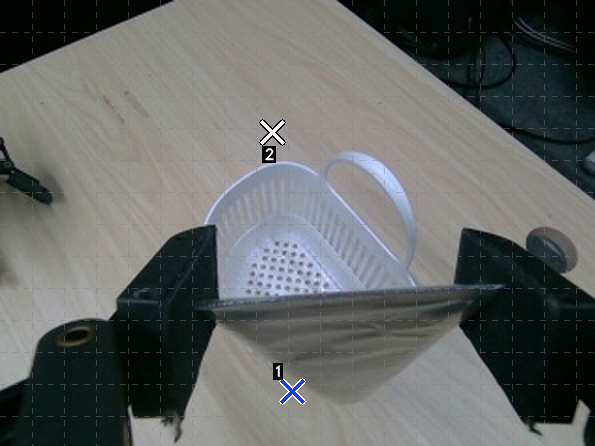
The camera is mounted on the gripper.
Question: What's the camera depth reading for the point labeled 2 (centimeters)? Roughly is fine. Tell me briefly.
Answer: The camera sees the point labeled 2 at a depth of 45 centimeters.

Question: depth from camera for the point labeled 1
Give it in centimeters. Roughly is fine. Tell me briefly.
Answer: In camera coordinates, the point labeled 1 has a depth of 33 centimeters.

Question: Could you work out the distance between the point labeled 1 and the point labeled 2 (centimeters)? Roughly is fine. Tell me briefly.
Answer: Taking depth into account, the point labeled 1 and the point labeled 2 are 27 centimeters apart.

